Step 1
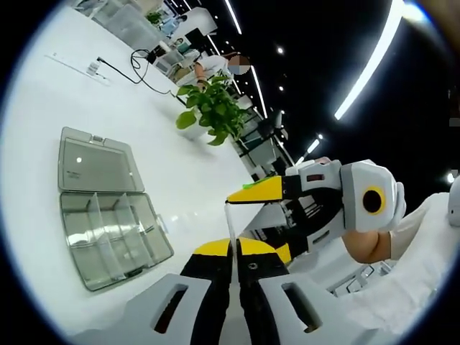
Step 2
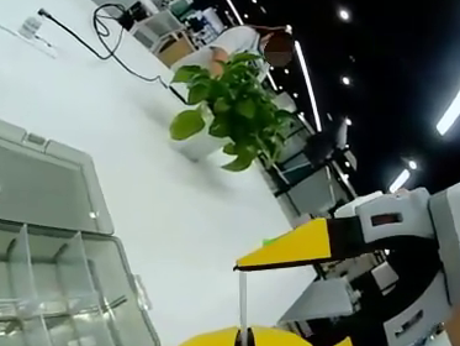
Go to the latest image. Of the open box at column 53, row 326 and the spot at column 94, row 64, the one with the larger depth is the spot at column 94, row 64.
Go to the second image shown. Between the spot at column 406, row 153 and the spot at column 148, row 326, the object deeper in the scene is the spot at column 406, row 153.
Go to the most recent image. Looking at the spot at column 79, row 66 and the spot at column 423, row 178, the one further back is the spot at column 423, row 178.
